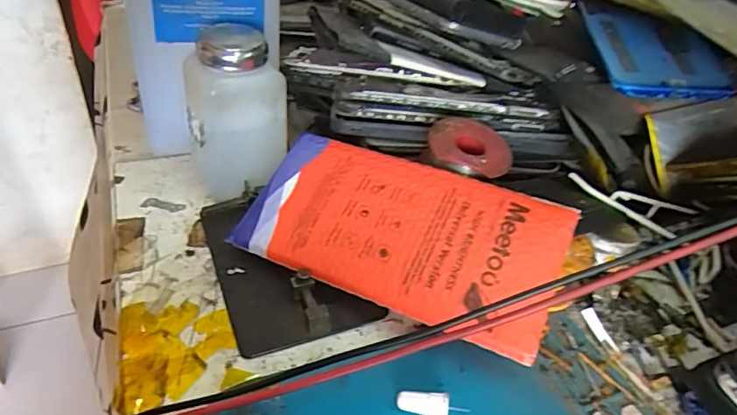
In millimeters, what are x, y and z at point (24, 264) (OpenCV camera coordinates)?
(-961, 160, 1443)

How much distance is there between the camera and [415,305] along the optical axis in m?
0.26

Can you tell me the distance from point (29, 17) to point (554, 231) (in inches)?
50.86

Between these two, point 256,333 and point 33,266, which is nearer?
point 256,333

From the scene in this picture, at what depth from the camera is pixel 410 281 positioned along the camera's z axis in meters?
0.26

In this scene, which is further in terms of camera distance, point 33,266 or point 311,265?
point 33,266

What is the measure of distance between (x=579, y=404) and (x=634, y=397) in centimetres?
2.8

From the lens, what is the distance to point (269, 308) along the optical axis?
0.902 ft

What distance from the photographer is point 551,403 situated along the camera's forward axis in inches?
9.62

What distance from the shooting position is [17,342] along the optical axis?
129.9 cm

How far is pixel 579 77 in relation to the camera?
1.059ft

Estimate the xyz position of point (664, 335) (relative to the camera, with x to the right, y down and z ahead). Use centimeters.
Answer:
(16.2, 7.0, 28.3)

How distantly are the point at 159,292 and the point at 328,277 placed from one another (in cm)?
9.1

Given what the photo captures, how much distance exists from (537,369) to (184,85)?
264mm

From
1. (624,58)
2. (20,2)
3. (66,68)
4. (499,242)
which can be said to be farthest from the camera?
(66,68)

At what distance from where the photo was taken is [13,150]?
128.3 centimetres

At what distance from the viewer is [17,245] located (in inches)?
55.71

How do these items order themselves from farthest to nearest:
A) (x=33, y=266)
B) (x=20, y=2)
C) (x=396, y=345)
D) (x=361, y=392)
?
(x=33, y=266)
(x=20, y=2)
(x=361, y=392)
(x=396, y=345)

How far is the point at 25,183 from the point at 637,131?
1.46 metres

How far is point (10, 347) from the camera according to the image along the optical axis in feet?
4.21

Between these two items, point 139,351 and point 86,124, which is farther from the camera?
point 86,124

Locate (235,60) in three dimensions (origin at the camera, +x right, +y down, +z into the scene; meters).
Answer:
(-0.075, -0.083, 0.292)

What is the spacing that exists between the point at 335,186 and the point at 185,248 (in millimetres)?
96
